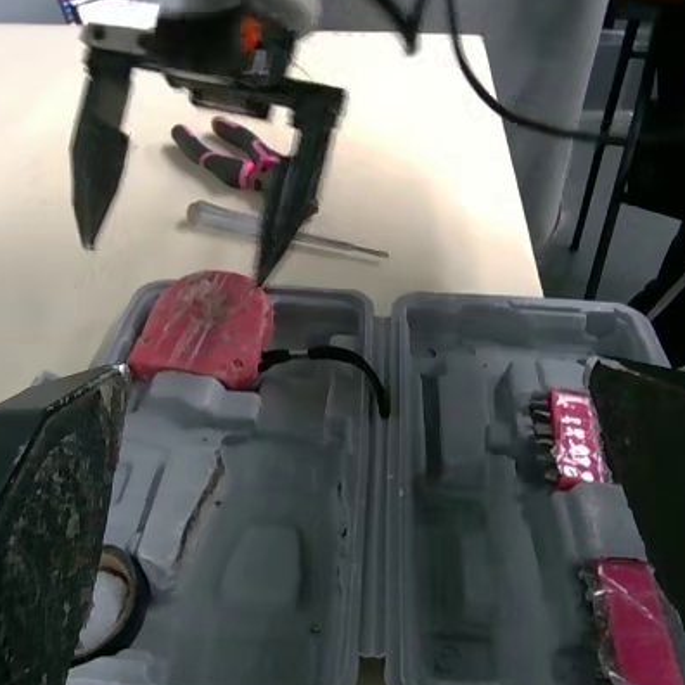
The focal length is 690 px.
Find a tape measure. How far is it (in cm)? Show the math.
Pixel: (203, 329)
Opposite edges: (147, 321), (271, 334)
Size in the image = √((271 - 147)² + (334 - 321)²) = 125 px
True size ≈ 5.9 cm
Depth = focal length × true size / size in the image = 690 × 5.9 / 125 = 32.6 cm
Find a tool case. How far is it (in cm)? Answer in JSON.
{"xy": [263, 594], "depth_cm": 21.8}
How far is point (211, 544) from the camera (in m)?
0.234
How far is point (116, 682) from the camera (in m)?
0.204
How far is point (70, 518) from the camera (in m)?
0.076
